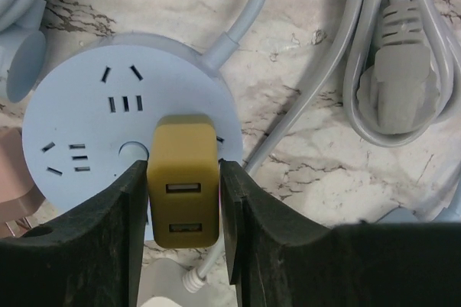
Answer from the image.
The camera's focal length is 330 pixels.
Is the gripper located right or left of the round blue socket hub in the camera view?
Answer:
Right
Assuming the fingertips can cover 5.9 cm in a straight line, is the yellow plug close enough for them to reach? Reply YES or NO.
Answer:
YES
The round blue socket hub won't move. To reach it, does the yellow plug go up or down in the image?
Answer:
Up
